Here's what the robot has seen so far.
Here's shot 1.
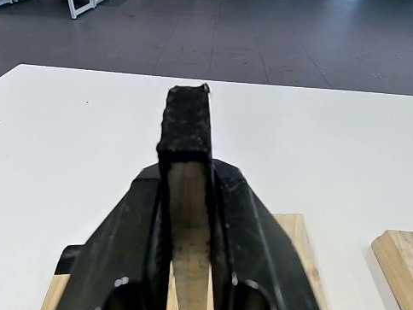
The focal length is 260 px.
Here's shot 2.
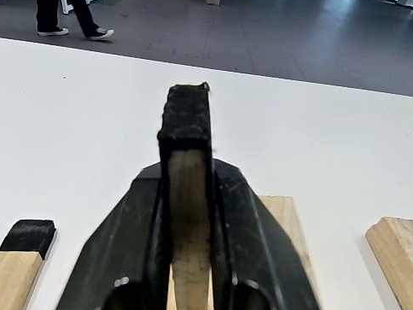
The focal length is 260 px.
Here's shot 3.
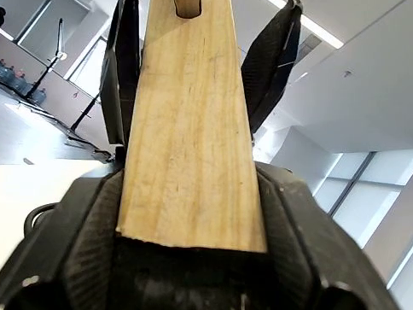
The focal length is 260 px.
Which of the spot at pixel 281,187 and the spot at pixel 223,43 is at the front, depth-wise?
The spot at pixel 281,187.
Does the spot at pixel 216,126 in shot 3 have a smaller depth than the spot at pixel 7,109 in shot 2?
Yes.
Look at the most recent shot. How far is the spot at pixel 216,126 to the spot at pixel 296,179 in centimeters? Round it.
Approximately 3 cm.
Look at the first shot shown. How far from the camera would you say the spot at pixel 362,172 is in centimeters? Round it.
Approximately 32 cm.
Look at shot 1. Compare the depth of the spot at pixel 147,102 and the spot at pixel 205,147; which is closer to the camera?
The spot at pixel 205,147.
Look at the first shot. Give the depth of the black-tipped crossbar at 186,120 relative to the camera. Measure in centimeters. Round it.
Approximately 8 cm.
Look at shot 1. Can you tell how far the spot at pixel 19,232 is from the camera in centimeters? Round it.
Approximately 23 cm.
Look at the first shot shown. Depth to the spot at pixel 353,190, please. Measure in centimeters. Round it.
Approximately 30 cm.
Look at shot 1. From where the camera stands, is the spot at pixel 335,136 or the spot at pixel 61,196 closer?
The spot at pixel 61,196.
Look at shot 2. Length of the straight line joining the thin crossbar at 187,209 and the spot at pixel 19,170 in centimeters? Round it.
Approximately 23 cm.
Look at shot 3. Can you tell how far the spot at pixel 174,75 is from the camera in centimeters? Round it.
Approximately 10 cm.
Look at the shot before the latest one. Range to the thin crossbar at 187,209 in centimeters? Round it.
Approximately 7 cm.
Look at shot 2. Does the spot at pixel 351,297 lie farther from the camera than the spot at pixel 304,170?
No.
